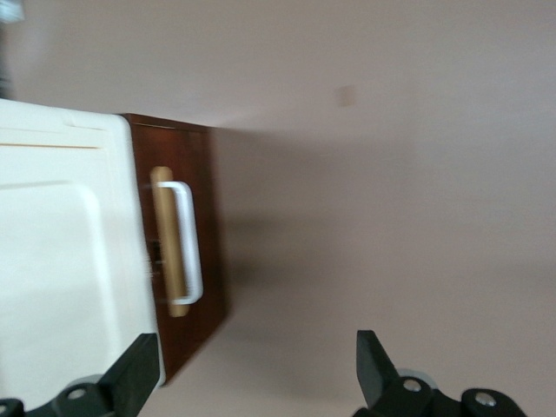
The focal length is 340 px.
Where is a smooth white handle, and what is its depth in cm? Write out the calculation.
Pixel: (182, 191)
Opposite edges: (173, 182), (189, 303)
Apparent span = sqrt((189 - 173)^2 + (303 - 182)^2) = 122 px
Physical span ≈ 16.7 cm
Distance from the camera = focal length * physical span / apparent span = 340 * 16.7 / 122 = 46.5 cm
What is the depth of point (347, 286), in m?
0.559
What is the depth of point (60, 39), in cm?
62.4
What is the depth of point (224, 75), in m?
0.550
